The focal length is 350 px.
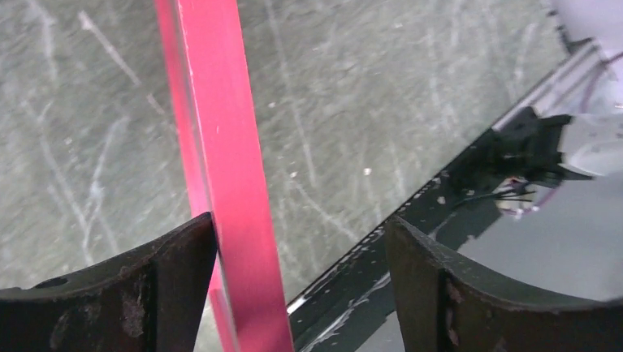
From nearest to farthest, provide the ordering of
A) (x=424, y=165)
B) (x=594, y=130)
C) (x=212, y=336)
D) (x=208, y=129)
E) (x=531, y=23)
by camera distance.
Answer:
(x=208, y=129) → (x=594, y=130) → (x=212, y=336) → (x=424, y=165) → (x=531, y=23)

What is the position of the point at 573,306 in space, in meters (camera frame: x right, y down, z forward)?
(0.032, 0.016, 0.042)

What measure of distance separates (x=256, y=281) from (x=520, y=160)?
0.486 metres

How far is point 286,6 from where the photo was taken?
46.3 centimetres

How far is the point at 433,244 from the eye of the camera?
104 millimetres

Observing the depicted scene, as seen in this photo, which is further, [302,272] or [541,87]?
[541,87]

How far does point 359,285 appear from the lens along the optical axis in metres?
0.497

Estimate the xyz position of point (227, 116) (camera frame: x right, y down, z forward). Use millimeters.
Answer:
(-31, -22, 129)

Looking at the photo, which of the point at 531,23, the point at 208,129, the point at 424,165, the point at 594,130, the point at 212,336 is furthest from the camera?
the point at 531,23

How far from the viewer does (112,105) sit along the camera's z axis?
1.339 feet

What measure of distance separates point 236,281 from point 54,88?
1.294 ft

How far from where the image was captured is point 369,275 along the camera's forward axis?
501 millimetres

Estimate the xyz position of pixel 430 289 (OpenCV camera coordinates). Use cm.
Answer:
(3.1, 3.0, 9.1)

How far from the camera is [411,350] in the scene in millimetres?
111

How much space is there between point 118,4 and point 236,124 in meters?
0.385

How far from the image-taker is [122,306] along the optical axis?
0.075 m

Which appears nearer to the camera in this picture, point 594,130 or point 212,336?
point 594,130

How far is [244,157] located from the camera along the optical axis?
0.432 ft

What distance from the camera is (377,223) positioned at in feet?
1.656

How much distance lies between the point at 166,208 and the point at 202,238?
0.329 meters

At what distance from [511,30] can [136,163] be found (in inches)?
23.65

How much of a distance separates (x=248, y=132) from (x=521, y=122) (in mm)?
572
